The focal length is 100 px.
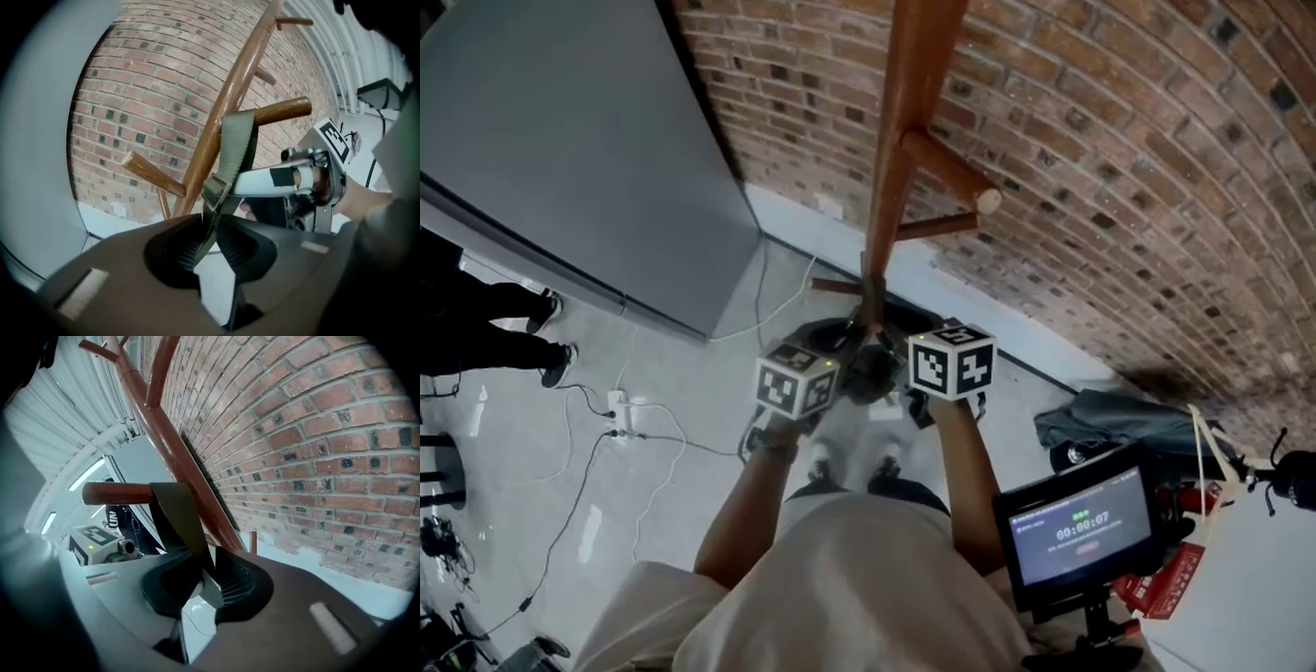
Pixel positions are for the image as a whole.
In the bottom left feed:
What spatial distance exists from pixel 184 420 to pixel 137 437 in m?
2.05

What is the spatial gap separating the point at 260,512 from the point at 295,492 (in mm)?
274

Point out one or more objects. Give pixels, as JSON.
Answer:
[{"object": "rack", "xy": [177, 447]}]

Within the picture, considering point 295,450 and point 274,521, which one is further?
point 274,521

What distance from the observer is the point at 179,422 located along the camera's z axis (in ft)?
2.13

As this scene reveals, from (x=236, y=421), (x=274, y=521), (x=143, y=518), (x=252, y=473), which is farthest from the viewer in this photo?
(x=143, y=518)

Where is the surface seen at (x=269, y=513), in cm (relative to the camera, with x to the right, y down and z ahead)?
(32.5, 6.1, 50.3)

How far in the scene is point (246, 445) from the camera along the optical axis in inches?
14.69

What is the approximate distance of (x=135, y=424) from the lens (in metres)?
1.32

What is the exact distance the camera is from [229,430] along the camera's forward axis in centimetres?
38.5

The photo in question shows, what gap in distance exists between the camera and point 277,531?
0.52m

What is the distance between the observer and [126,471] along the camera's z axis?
519mm

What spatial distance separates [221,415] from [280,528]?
2.130ft

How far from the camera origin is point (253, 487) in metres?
0.49

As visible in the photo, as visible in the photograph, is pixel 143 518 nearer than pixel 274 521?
No

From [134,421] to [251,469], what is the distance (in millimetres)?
2149

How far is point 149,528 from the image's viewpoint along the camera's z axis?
610mm

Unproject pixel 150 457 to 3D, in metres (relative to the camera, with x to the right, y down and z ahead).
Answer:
(-0.393, -0.295, 0.575)
